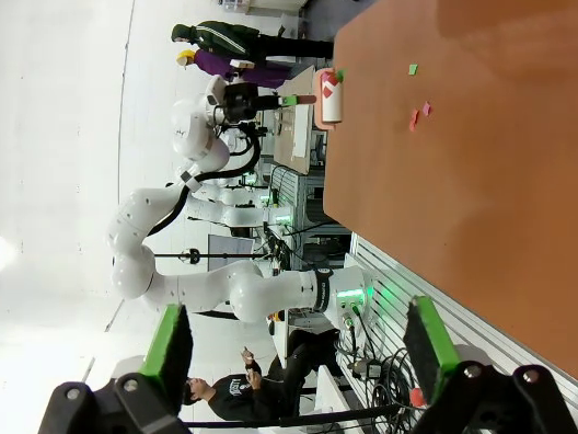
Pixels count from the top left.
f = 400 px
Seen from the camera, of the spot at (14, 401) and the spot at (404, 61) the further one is the spot at (14, 401).
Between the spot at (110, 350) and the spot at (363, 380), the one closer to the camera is the spot at (363, 380).
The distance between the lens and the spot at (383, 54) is 92.6cm.
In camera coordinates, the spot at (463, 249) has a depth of 58.7cm.
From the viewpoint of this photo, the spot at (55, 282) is 352.9cm away.
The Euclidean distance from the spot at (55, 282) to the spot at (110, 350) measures 113.2cm.
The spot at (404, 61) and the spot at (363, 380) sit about 87.1cm from each other.
